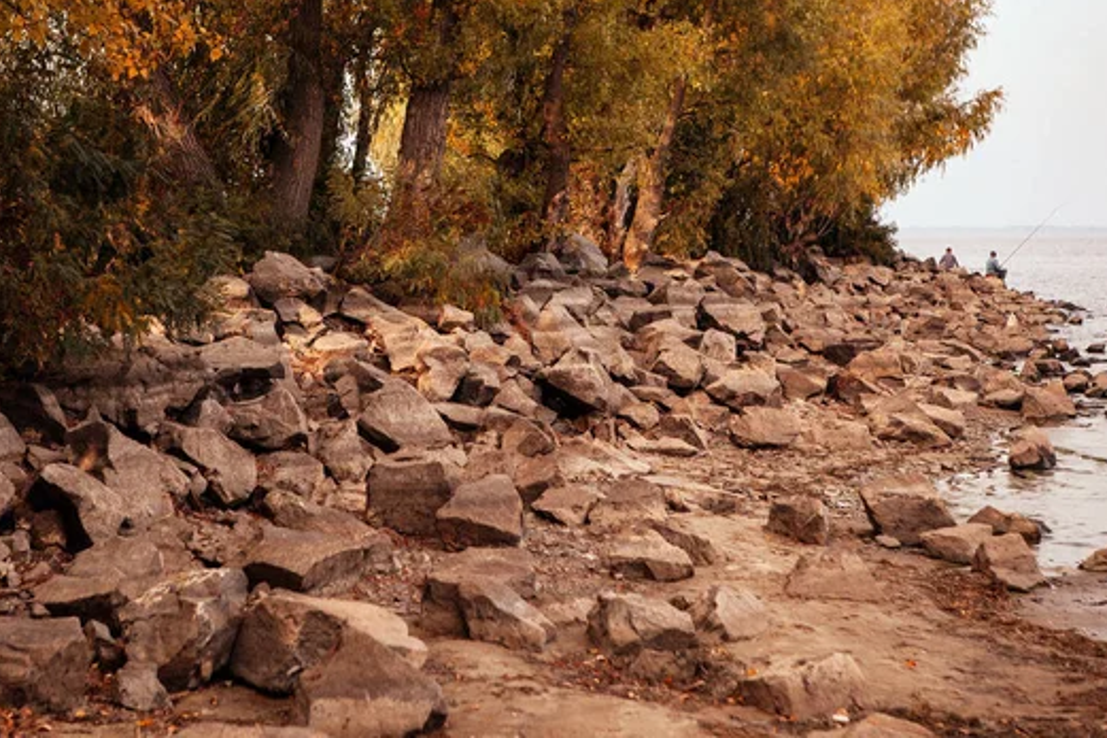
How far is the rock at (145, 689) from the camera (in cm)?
788.7
